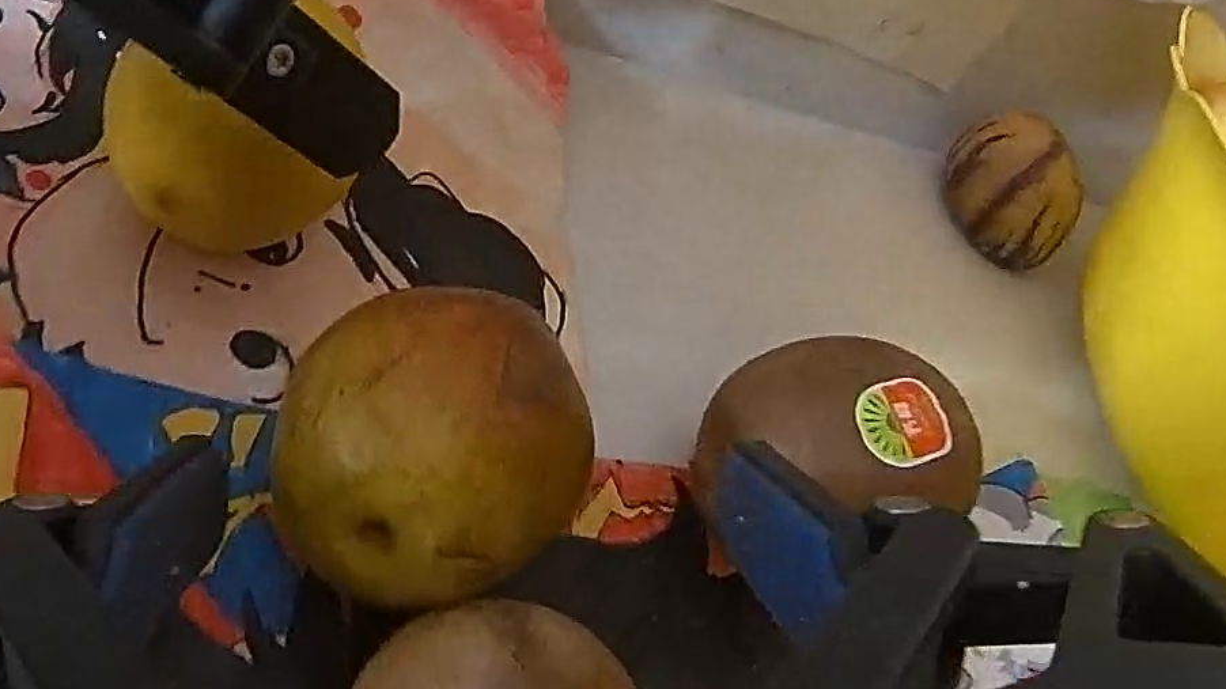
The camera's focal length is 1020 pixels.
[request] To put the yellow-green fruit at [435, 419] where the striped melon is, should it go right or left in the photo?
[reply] right
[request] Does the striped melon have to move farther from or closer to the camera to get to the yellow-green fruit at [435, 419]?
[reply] closer
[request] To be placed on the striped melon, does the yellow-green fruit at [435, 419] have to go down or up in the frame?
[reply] up
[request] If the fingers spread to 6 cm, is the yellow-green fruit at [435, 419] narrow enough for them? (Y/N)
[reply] Y.
